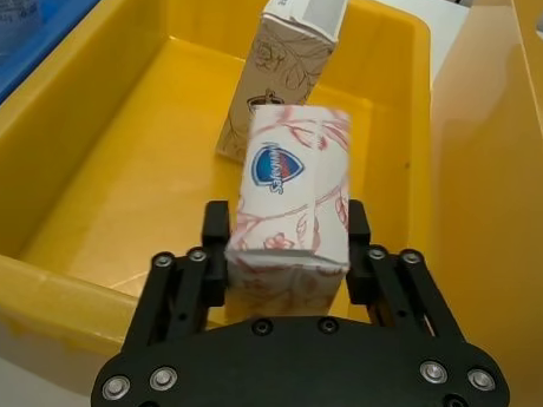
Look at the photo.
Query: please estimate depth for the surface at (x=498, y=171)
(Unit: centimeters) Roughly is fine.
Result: 19 cm
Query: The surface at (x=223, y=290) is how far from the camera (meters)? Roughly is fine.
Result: 0.15 m
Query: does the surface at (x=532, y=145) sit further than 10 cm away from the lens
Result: Yes
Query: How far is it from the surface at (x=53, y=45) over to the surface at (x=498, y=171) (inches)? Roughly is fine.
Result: 8 in
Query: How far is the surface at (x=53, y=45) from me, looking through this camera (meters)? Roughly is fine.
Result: 0.20 m
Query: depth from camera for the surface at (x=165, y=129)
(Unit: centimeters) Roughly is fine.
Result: 28 cm
